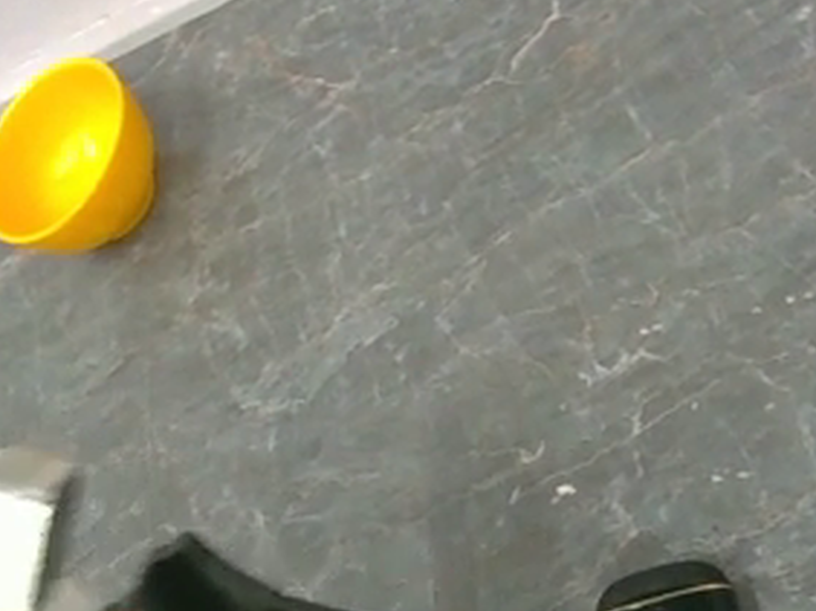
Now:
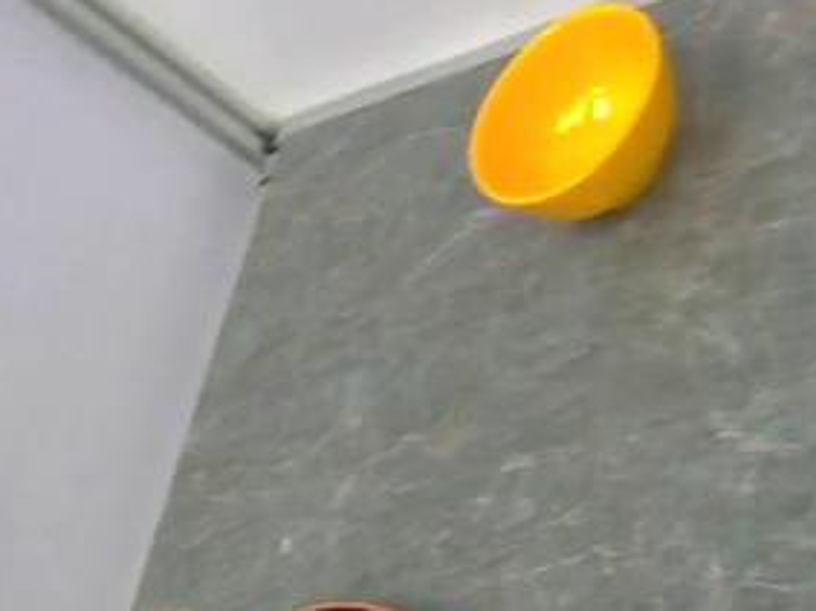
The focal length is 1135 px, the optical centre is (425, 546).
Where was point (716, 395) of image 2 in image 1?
[233, 374]
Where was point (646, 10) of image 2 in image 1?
[114, 62]
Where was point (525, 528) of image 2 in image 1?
[98, 527]
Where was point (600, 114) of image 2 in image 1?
[90, 155]
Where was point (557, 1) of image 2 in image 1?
[40, 63]
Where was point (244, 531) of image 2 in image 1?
out of view
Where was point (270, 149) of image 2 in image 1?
out of view
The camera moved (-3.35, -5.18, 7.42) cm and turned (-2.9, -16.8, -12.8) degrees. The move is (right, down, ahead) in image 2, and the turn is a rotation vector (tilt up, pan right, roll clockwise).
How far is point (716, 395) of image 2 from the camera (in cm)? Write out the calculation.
Same point in image 1: (233, 374)
Lens distortion: small
Without the rotation = (233, 374) rotated by (2.9, 16.8, 12.8) degrees = (615, 314)
Disparity in x = 615 − 716 = -101 px
Pixels from centre = 615 − 425 = 190 px
Depth = (focal length × move right − pixels from centre × move ahead) / disparity = (1135 × (-3.35) − 190 × 7.42) / (-101) = (-3802.25 − 1409.8) / (-101) = -5212.05 / (-101) = 51.6 cm
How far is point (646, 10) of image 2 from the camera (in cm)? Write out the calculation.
Same point in image 1: (114, 62)
Lens distortion: small
Without the rotation = (114, 62) rotated by (2.9, 16.8, 12.8) degrees = (569, -16)
Disparity in x = 569 − 646 = -77 px
Pixels from centre = 569 − 425 = 144 px
Depth = (focal length × move right − pixels from centre × move ahead) / disparity = (1135 × (-3.35) − 144 × 7.42) / (-77) = (-3802.25 − 1068.48) / (-77) = -4870.73 / (-77) = 63.3 cm
